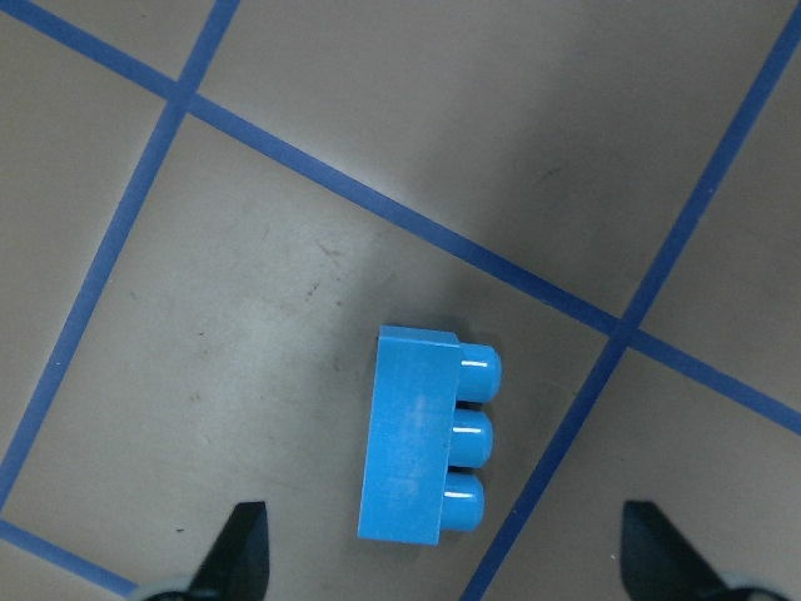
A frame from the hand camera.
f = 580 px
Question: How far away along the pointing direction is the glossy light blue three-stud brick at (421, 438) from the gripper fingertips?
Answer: 10.1 centimetres

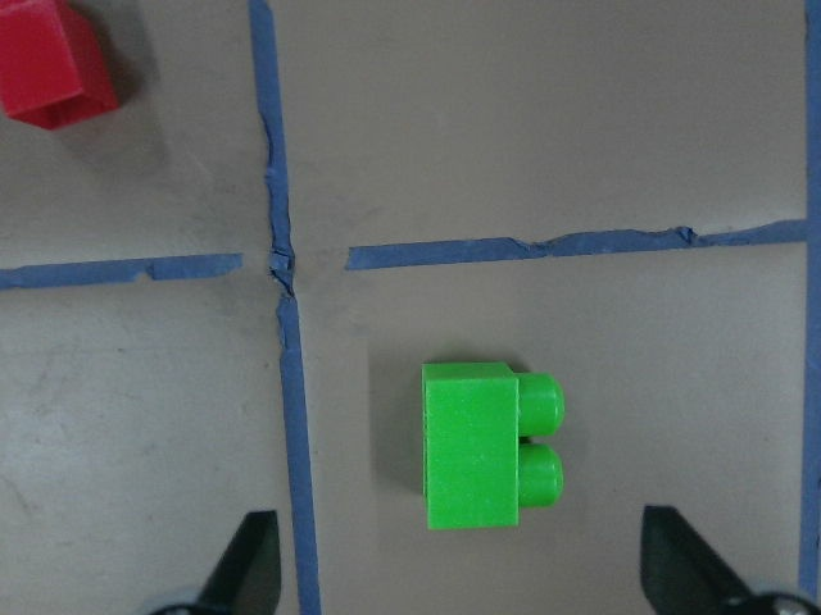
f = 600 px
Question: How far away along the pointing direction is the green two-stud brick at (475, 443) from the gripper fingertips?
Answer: 8.0 centimetres

